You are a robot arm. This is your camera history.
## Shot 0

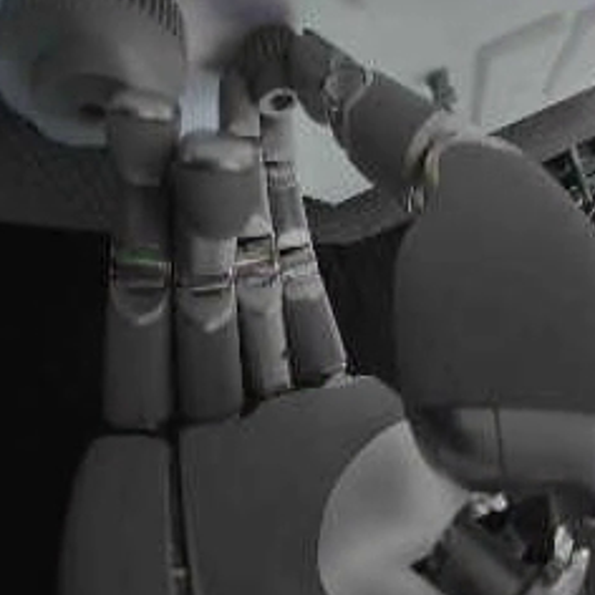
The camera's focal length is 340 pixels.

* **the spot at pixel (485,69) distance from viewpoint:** 14.2 centimeters
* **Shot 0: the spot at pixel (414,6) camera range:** 9.0 centimeters
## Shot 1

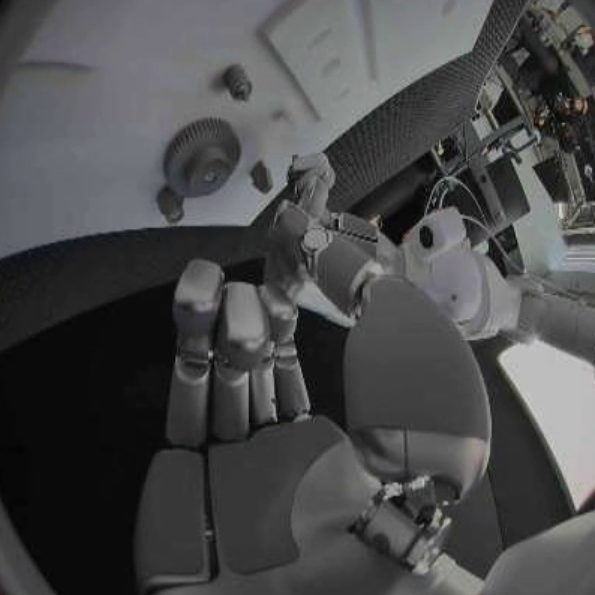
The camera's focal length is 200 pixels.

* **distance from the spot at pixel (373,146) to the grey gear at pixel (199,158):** 29.7 centimeters
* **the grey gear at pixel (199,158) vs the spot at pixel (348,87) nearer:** the grey gear at pixel (199,158)
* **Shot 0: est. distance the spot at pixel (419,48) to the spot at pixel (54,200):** 21.7 centimeters
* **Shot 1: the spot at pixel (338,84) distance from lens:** 13.3 centimeters
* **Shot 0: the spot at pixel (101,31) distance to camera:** 6.6 centimeters
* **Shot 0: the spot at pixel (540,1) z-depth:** 9.7 centimeters
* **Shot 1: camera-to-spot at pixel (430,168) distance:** 95.6 centimeters
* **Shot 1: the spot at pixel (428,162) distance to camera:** 94.6 centimeters
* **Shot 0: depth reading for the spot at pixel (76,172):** 16.0 centimeters
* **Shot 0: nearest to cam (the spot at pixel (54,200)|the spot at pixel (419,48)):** the spot at pixel (419,48)
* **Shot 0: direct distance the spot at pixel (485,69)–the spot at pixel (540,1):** 4.6 centimeters
